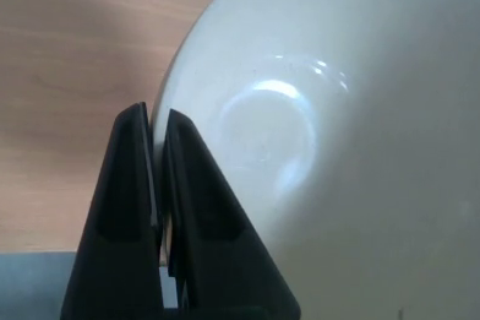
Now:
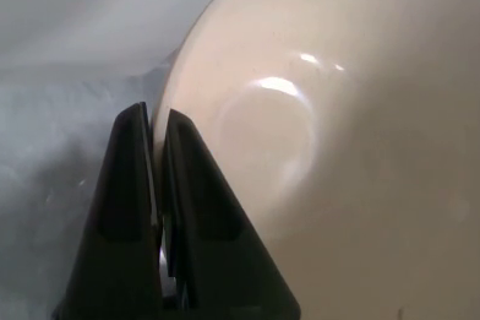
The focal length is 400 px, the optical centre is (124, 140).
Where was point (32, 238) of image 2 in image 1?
out of view
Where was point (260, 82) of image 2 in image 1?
moved
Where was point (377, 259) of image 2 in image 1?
out of view
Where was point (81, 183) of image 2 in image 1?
out of view
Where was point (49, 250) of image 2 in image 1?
out of view
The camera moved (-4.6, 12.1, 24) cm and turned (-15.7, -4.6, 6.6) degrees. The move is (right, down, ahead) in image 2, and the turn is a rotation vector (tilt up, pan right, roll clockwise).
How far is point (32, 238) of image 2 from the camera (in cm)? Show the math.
Match in image 1: out of view, so can't triangulate
Estimated depth ≈ 75.3 cm
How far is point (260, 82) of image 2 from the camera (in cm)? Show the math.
Match in image 1: it moved, so can't triangulate
Estimated depth ≈ 16.6 cm
